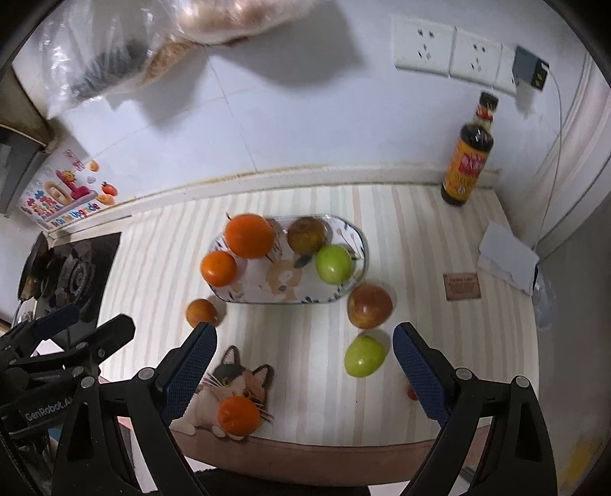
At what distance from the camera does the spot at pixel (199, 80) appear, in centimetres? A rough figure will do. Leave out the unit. 26
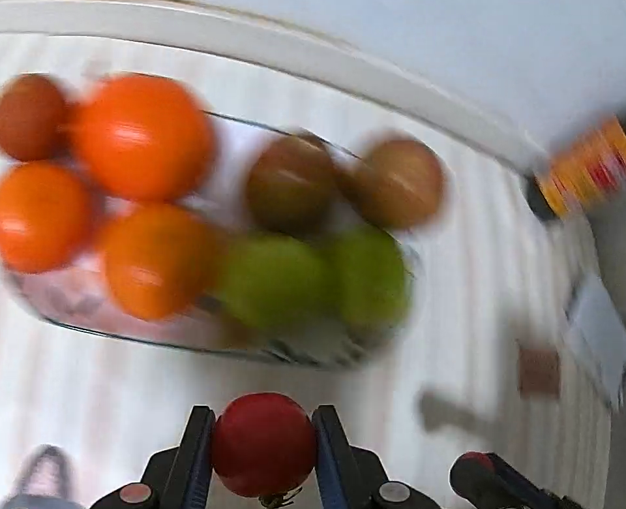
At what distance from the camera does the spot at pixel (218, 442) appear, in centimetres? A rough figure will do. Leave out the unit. 10
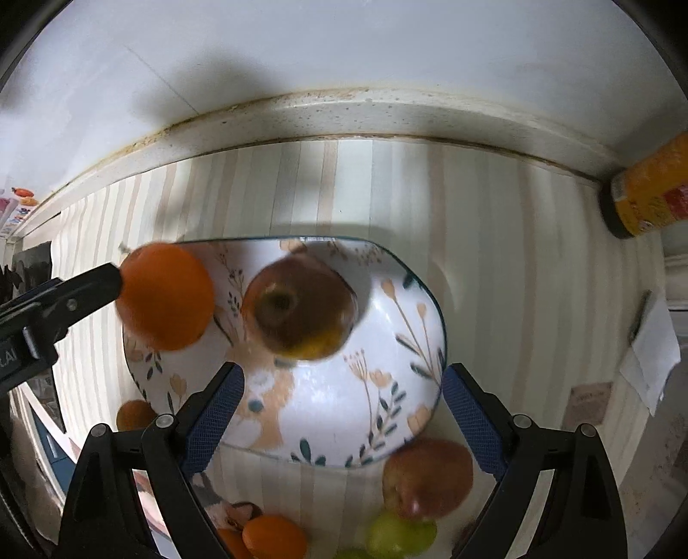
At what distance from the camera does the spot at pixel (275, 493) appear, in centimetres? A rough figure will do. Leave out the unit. 19
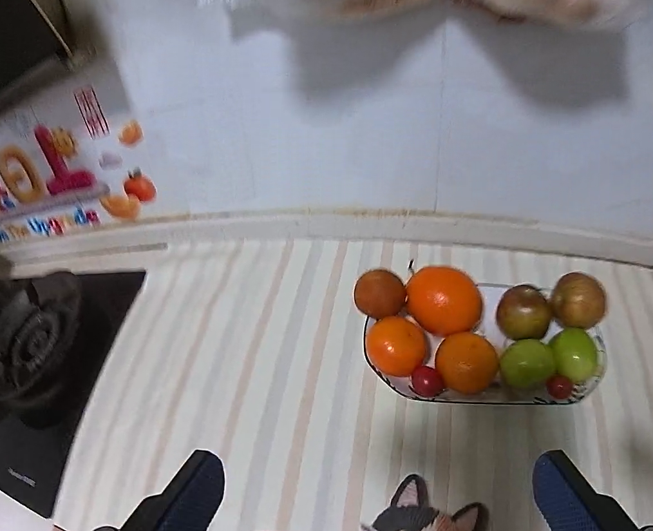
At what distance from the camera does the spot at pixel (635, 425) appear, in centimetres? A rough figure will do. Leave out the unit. 31
